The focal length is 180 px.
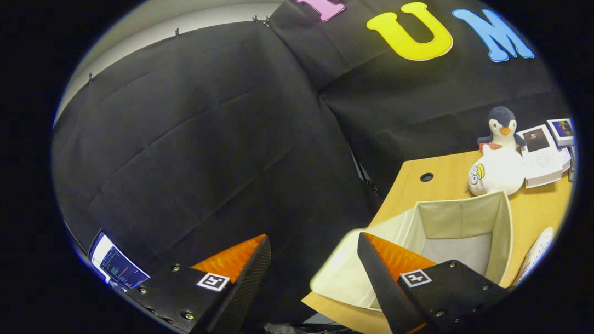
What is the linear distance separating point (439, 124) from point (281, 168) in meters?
0.741

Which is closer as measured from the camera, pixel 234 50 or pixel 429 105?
pixel 429 105

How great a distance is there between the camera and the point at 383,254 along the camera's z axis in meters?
0.096

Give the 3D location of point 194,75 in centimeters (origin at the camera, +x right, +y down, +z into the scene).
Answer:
(-43.2, -42.8, 56.0)

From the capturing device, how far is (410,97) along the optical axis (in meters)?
0.612

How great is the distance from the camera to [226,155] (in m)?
0.653

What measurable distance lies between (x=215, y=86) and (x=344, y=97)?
64.1 cm

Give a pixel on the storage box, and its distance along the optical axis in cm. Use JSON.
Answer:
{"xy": [453, 231], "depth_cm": 26.7}

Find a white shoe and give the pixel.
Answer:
[538,247]

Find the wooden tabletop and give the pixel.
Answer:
(532, 209)

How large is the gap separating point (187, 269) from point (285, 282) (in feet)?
2.955

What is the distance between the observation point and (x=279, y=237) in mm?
756

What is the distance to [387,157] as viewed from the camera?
2.968 ft

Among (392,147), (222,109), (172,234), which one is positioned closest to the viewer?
(172,234)

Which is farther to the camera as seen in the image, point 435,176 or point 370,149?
point 370,149

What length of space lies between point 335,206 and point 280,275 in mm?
507

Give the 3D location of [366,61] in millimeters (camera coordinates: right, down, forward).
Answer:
(302, -556, 638)

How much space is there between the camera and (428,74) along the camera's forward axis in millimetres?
478

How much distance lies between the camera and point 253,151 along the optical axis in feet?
2.370

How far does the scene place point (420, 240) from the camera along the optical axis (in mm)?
318
